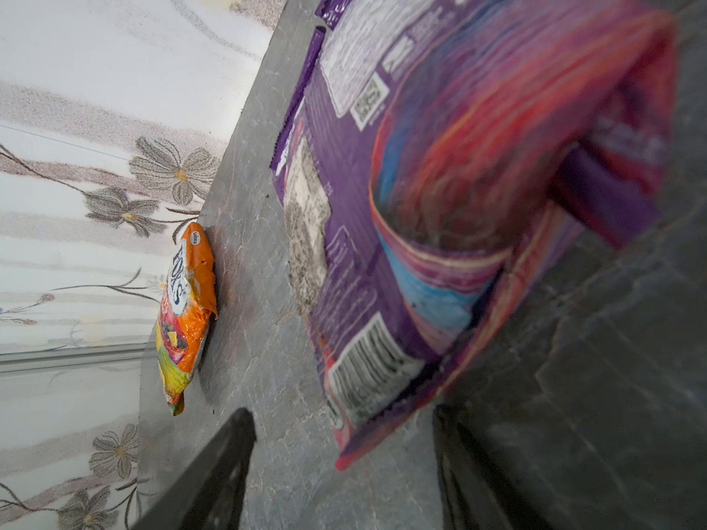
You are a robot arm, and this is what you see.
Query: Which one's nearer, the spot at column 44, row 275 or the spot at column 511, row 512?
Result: the spot at column 511, row 512
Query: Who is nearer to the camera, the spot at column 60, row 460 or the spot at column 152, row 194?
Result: the spot at column 152, row 194
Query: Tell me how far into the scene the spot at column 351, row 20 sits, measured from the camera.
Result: 4.1 inches
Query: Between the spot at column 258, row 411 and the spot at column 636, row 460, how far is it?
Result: 7.4 inches
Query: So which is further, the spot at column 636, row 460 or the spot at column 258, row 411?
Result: the spot at column 258, row 411
